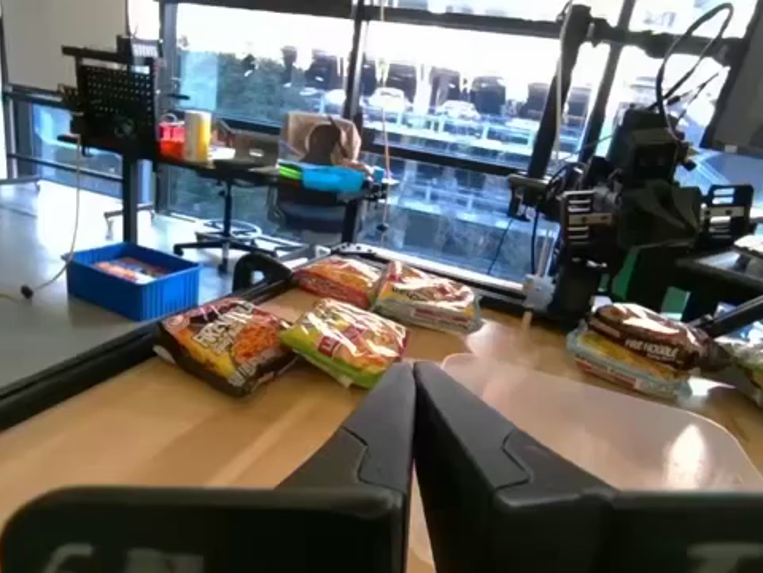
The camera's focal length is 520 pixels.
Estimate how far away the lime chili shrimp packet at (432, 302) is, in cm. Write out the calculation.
Real size: about 13.3 cm
Edges: (381, 285), (480, 319)
Size in pixels = sqrt((480 - 381)^2 + (319 - 285)^2) = 105 px
Distance from the camera = focal length * real size / size in pixels = 520 * 13.3 / 105 = 65.9 cm
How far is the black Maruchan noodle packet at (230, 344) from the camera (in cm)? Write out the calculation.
Real size: about 11.3 cm
Edges: (173, 316), (282, 370)
Size in pixels = sqrt((282 - 173)^2 + (370 - 316)^2) = 122 px
Distance from the camera = focal length * real size / size in pixels = 520 * 11.3 / 122 = 48.2 cm
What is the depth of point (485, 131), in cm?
324.8
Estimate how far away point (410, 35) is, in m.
3.254
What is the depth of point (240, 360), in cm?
44.5
